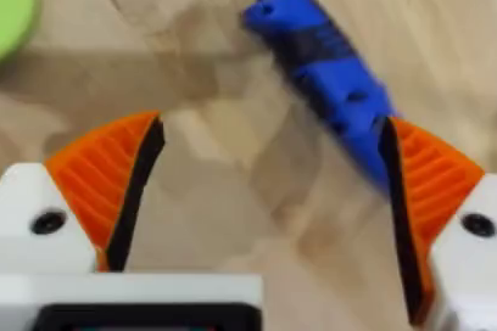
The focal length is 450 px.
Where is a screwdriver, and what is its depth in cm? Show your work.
Pixel: (322, 76)
Endpoints: (308, 103), (362, 59)
Apparent size = sqrt((362 - 308)^2 + (103 - 59)^2) = 70 px
Physical size: about 4.6 cm
Depth = focal length * physical size / apparent size = 450 * 4.6 / 70 = 29.6 cm
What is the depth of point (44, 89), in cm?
25.0
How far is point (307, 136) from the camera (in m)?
0.326
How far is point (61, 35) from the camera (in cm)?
25.2
